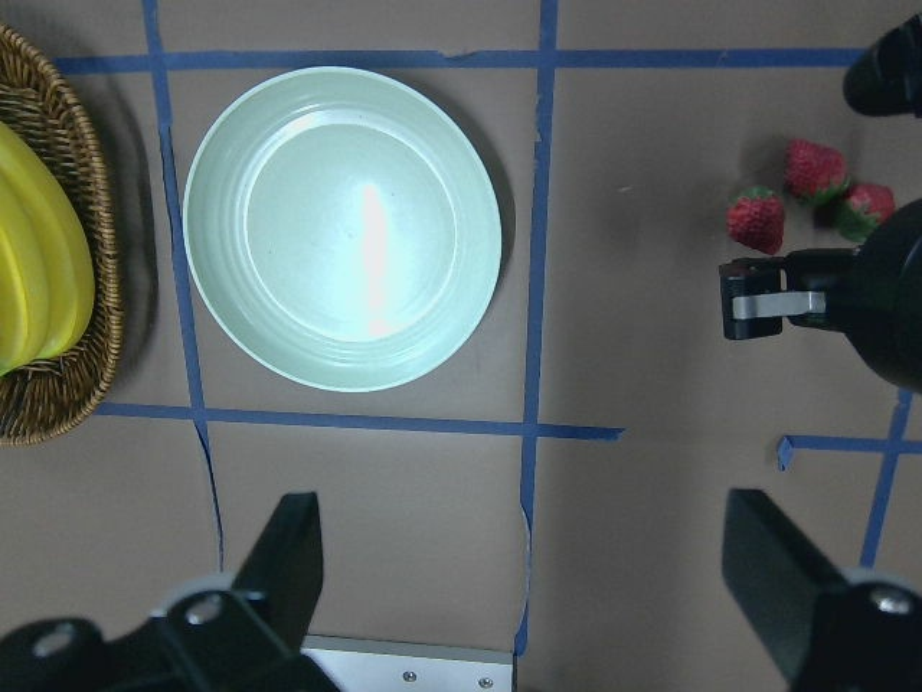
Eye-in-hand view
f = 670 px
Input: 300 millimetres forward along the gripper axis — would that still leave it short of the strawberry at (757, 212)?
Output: nope
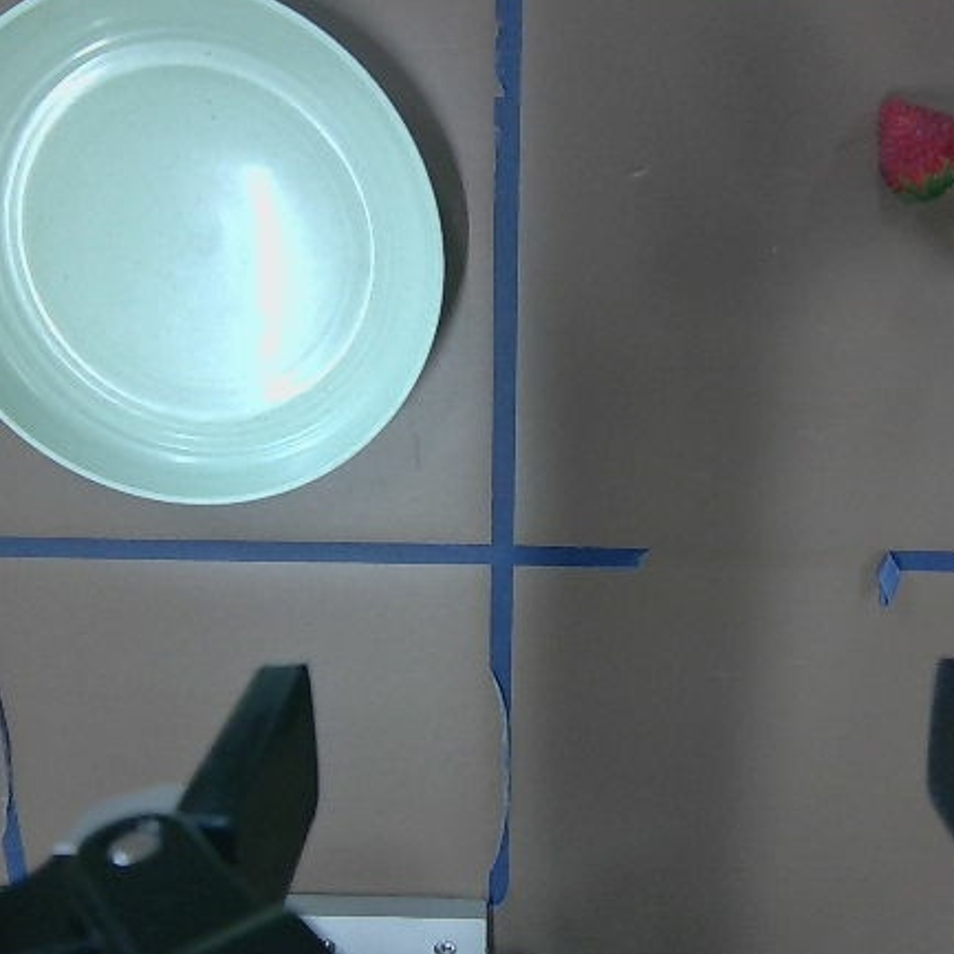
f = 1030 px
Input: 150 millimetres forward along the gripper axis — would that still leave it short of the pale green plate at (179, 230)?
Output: yep
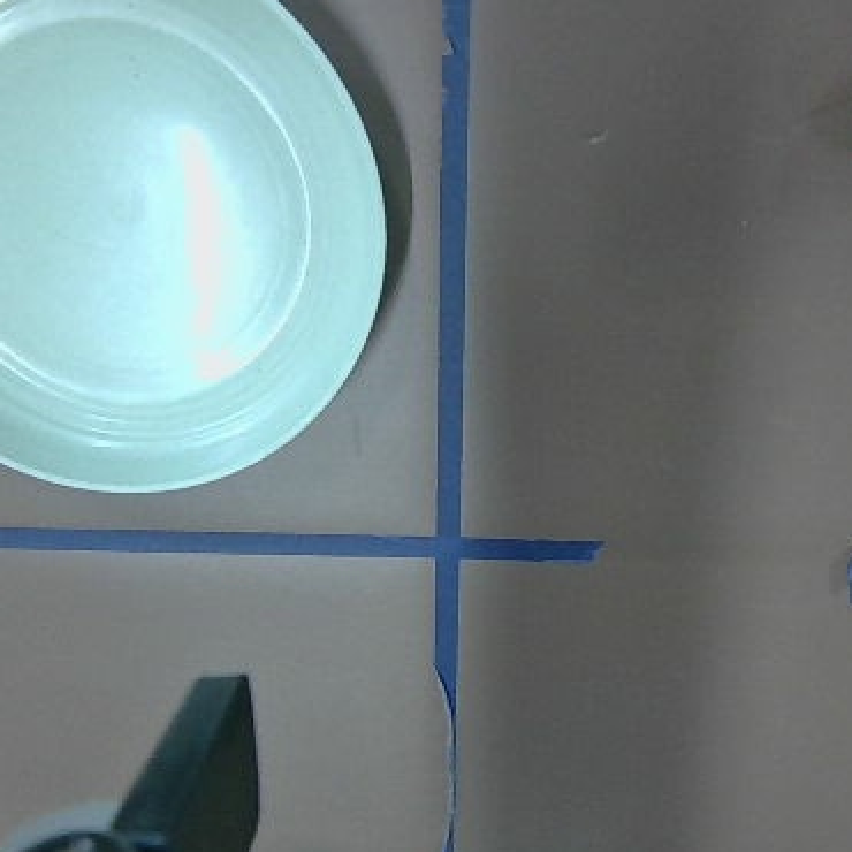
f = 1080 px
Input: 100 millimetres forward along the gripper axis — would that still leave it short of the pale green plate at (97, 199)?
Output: yep
